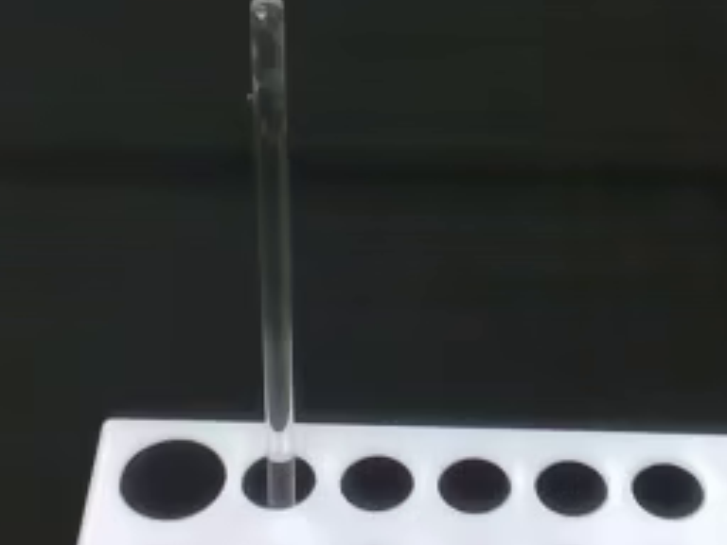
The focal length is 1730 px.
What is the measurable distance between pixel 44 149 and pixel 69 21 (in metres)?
0.09

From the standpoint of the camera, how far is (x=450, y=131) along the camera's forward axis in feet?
2.47

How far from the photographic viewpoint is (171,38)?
0.80m

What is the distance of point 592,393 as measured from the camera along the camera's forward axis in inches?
25.66

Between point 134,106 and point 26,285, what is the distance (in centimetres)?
11.2

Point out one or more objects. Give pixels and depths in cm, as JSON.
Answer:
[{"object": "rod", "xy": [271, 222], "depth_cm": 46.3}]

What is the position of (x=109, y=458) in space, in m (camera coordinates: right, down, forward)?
(-0.074, 0.054, 0.522)

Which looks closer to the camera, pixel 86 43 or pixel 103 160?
pixel 103 160

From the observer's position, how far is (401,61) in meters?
0.79

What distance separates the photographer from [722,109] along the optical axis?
2.509 ft

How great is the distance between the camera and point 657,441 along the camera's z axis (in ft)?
1.73

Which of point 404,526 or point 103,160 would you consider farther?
point 103,160

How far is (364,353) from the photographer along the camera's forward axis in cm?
66.5

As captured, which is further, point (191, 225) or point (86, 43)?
point (86, 43)

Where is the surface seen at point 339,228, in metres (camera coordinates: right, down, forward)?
(-0.010, -0.018, 0.712)

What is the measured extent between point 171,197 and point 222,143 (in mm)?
39

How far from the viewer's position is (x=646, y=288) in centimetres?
68.8

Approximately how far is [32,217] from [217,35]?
137 millimetres
